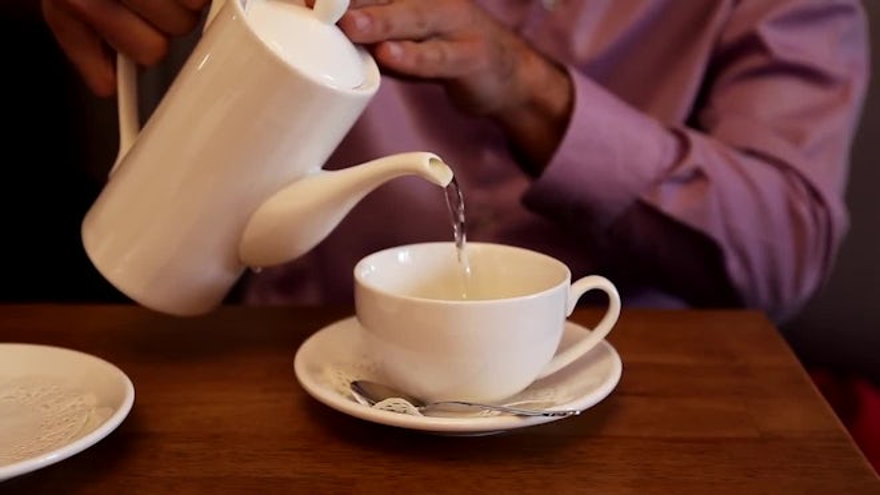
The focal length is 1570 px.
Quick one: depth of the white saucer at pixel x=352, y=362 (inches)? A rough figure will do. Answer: roughly 30 in
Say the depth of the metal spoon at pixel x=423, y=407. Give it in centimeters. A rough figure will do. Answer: roughly 70 cm
